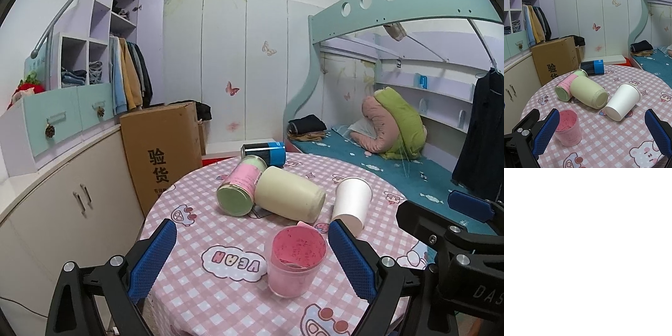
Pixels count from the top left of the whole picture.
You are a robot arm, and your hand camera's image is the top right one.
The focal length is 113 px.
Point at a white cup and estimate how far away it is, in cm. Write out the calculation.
Position in the image: (622, 102)
Endpoints: (608, 116), (635, 87)
Size in pixels = √((635 − 608)² + (116 − 87)²) = 40 px
Actual size ≈ 10.4 cm
Distance from the camera = focal length × actual size ÷ size in pixels = 113 × 10.4 ÷ 40 = 29.4 cm
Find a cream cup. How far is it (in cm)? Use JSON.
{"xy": [589, 94], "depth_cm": 30.4}
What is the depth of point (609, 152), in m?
0.201
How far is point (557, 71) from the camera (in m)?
1.166
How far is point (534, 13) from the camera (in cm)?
108.0
